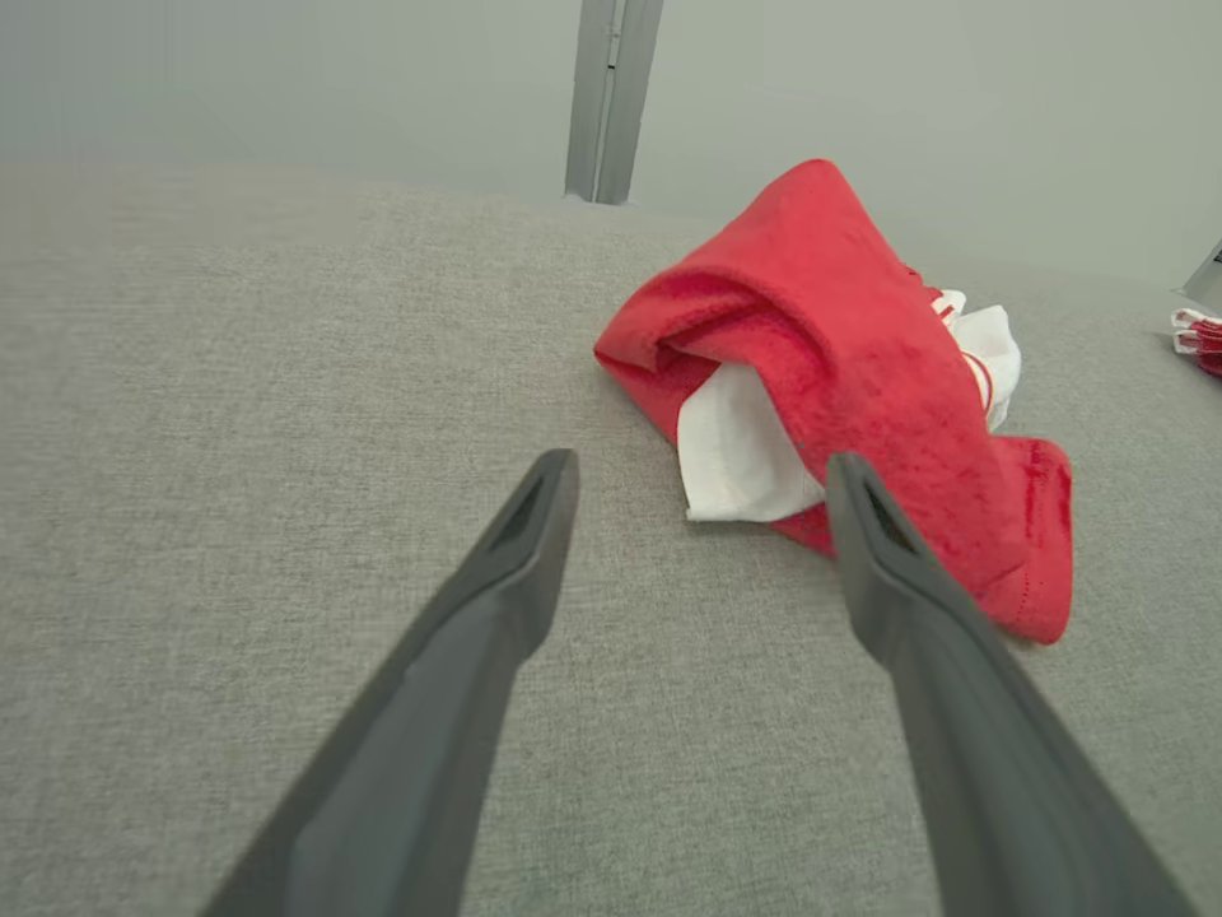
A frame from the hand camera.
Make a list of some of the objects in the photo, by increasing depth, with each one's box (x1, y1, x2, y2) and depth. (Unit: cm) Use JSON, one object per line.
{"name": "folded red cloth", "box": [594, 160, 1072, 643], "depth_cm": 18.7}
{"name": "red and white cloth", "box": [676, 290, 1021, 522], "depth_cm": 22.2}

